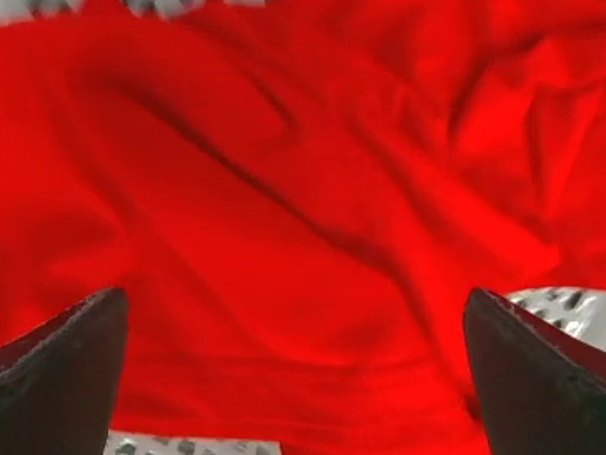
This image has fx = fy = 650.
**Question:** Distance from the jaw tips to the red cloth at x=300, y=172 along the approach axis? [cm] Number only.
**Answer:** 8.3

